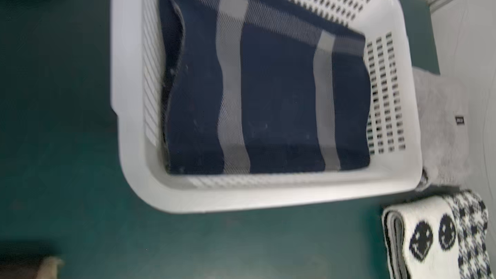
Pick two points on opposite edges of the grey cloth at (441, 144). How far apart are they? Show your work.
Real size: about 21.6 cm
Opposite edges: (440, 76), (443, 185)
Size in the image = sqrt((443 - 440)^2 + (185 - 76)^2) = 109 px
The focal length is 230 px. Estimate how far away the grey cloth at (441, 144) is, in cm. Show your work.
Depth = focal length * real size / size in the image = 230 * 21.6 / 109 = 45.6 cm
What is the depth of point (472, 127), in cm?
57.4
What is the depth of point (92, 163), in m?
0.22
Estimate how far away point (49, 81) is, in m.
0.21
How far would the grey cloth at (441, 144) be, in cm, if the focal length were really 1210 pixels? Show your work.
Depth = focal length * real size / size in the image = 1210 * 21.6 / 109 = 239.8 cm
